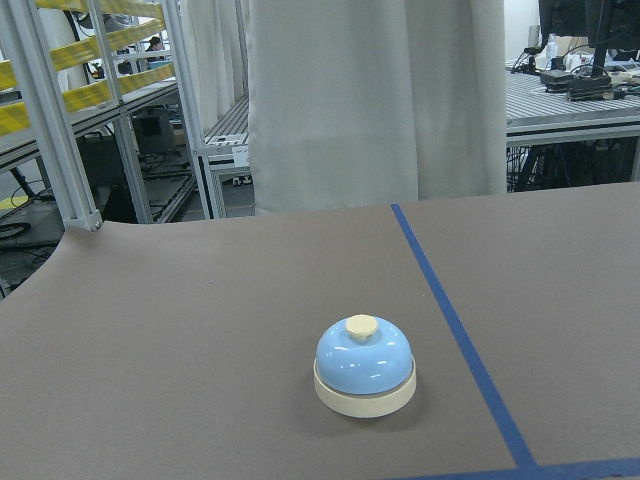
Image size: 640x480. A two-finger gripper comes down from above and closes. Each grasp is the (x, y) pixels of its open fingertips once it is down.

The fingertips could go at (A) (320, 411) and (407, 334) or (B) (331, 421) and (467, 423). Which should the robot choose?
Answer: A

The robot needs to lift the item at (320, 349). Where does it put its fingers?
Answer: [[304, 373], [420, 362]]

